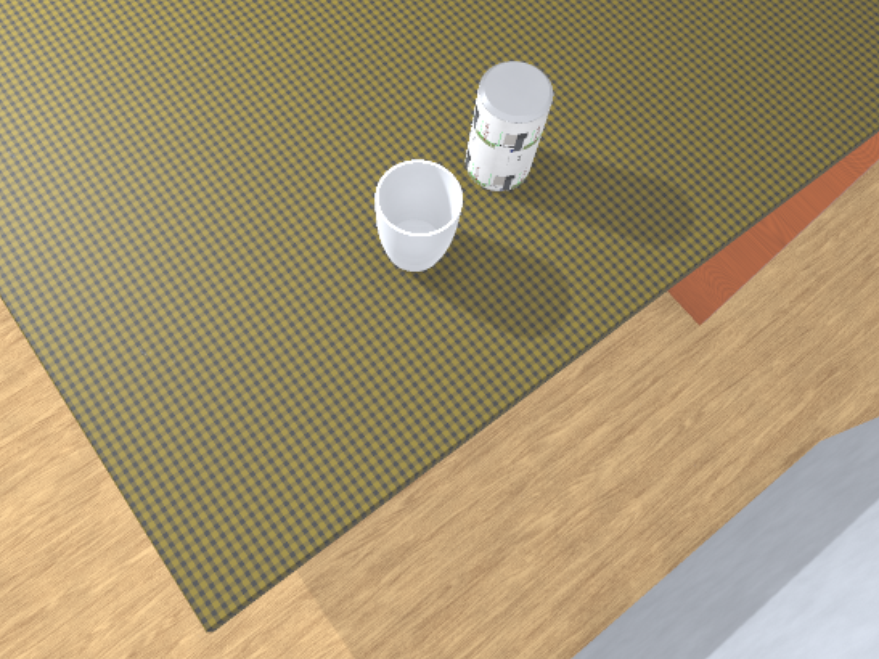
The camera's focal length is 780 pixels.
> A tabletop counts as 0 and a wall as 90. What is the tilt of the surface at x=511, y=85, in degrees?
0
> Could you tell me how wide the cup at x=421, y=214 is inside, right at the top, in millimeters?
71
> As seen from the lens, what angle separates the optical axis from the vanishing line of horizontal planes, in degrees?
69
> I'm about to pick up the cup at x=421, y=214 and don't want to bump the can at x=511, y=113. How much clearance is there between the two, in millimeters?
56
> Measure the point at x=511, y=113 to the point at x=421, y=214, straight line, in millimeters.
136
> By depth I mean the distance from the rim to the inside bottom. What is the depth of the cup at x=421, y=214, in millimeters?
87
